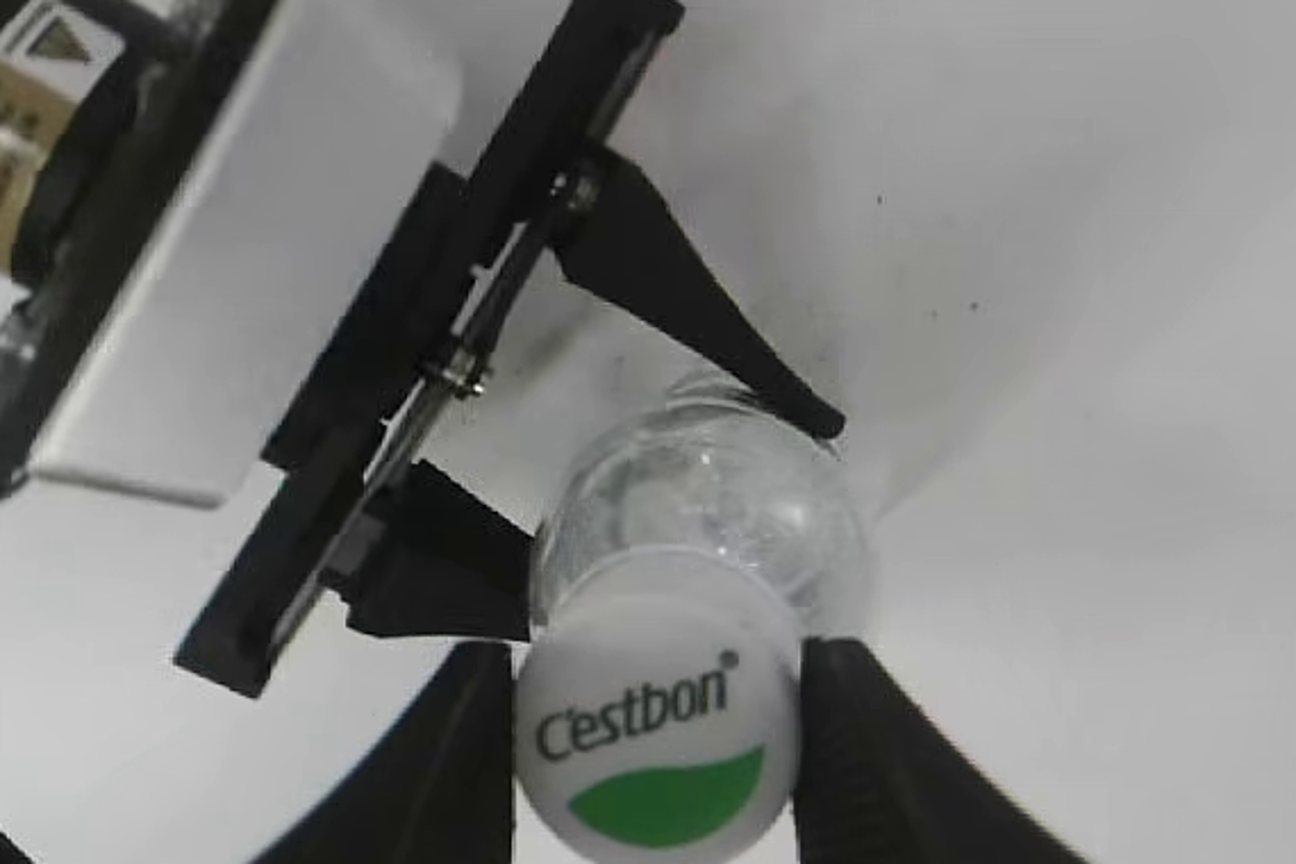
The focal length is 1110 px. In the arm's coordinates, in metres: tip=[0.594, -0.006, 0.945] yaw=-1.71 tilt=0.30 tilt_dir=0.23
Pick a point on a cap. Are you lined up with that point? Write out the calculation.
Cap: pixel (655, 746)
Going straight down, the gripper lands at: (661, 726)
Error right in the image ≈ 0.001 m
Error up in the image ≈ 0.001 m
Image right, in the arm's axes = (cos(yaw), sin(yaw)) = (cos(-1.71), sin(-1.71)) = (-0.139, -0.990)
Image up, in the arm's axes = (-sin(yaw), cos(yaw)) = (0.990, -0.139)
Move = error right × image right + error up × image up = 0.001 × (-0.139, -0.990) + 0.001 × (0.990, -0.139) = (0.001, -0.001) m
Target = tip + move = (0.594, -0.006) + (0.001, -0.001) = (0.595, -0.007) m
Length of the move = √(0.001² + (-0.001)²) = 0.001 m
Lined up (within 0.02 m)? 0.001 < 0.02, so yes
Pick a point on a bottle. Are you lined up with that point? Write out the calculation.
Bottle: pixel (724, 501)
Going straight down, the gripper lands at: (661, 726)
Error right in the image ≈ 0.006 m
Error up in the image ≈ 0.021 m
Image right, in the arm's axes = (cos(yaw), sin(yaw)) = (cos(-1.71), sin(-1.71)) = (-0.139, -0.990)
Image up, in the arm's axes = (-sin(yaw), cos(yaw)) = (0.990, -0.139)
Move = error right × image right + error up × image up = 0.006 × (-0.139, -0.990) + 0.021 × (0.990, -0.139) = (0.020, -0.009) m
Target = tip + move = (0.594, -0.006) + (0.020, -0.009) = (0.614, -0.015) m
Length of the move = √(0.020² + (-0.009)²) = 0.022 m
Lined up (within 0.02 m)? 0.022 ≥ 0.02, so no
